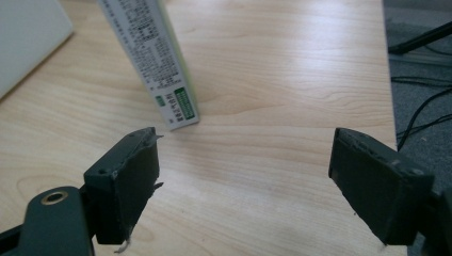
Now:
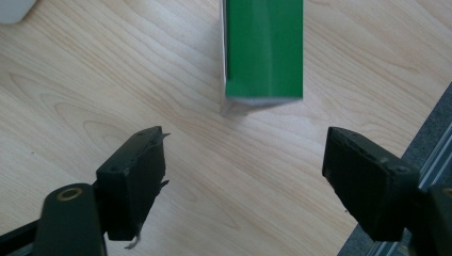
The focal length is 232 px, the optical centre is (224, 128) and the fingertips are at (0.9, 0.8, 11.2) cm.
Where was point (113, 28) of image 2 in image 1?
[65, 97]
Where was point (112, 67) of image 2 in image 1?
[60, 124]
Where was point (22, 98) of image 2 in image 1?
out of view
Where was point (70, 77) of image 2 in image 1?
[17, 143]
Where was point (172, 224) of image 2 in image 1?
out of view
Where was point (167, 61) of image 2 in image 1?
[113, 105]
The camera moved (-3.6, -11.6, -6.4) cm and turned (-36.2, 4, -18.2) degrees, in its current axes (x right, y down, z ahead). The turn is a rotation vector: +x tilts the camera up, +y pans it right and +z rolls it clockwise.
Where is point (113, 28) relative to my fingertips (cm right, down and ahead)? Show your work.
Match in image 1: (65, 97)
Lens distortion: small
Without the rotation = (65, 97) rotated by (36.2, -4, 18.2) degrees = (8, -200)
Shift in y = -200 − 28 = -228 px
Pixels from centre = -200 − 128 = -328 px
Depth = (focal length × move down − pixels from centre × move ahead) / shift = (232 × (-11.6) − (-328) × (-6.4)) / (-228) = (-2691.2 − 2099.2) / (-228) = -4790.4 / (-228) = 21.0 cm
Right of the camera ≈ -10.2 cm
Down from the camera ≈ -9.2 cm
From the fingertips = (right, down, depth) − fingertips = (-10.2, -9.2, 21.0) − (0.9, 0.8, 11.2) = (-11.1, -10.0, 9.8) cm
Between the fingers? no
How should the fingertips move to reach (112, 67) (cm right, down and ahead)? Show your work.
Match in image 1: (60, 124)
Lens distortion: small
Without the rotation = (60, 124) rotated by (36.2, -4, 18.2) degrees = (9, -142)
Shift in y = -142 − 67 = -209 px
Pixels from centre = -142 − 128 = -270 px
Depth = (focal length × move down − pixels from centre × move ahead) / shift = (232 × (-11.6) − (-270) × (-6.4)) / (-209) = (-2691.2 − 1728) / (-209) = -4419.2 / (-209) = 21.1 cm
Right of the camera = (x − centre x) × depth / focal length = (112 − 224) × 21.1 / 232 = -10.2 cm
Down from the camera = (y − centre y) × depth / focal length = (67 − 128) × 21.1 / 232 = -5.5 cm
From the fingertips = (right, down, depth) − fingertips = (-10.2, -5.5, 21.1) − (0.9, 0.8, 11.2) = (-11.1, -6.3, 9.9) cm
Between the fingers? no
